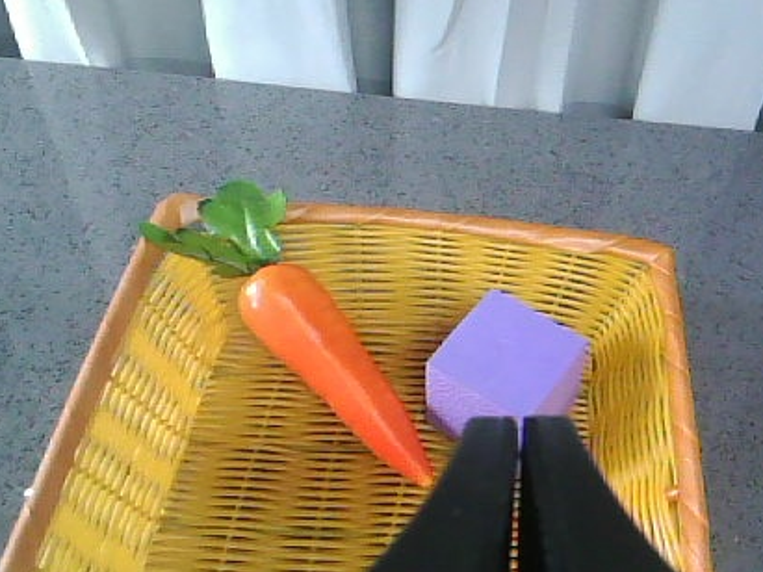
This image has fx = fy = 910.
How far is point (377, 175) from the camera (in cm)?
62.4
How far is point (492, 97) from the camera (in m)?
0.677
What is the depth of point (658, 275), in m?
0.512
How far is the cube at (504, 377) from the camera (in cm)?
49.0
